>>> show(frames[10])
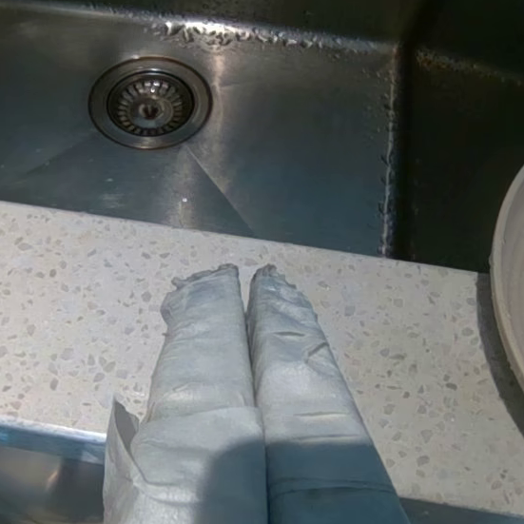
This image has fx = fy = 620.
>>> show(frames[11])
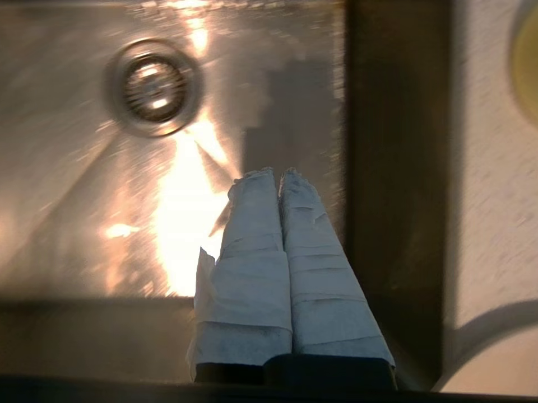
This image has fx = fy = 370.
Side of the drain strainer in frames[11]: left.
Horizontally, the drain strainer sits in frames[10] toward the left.
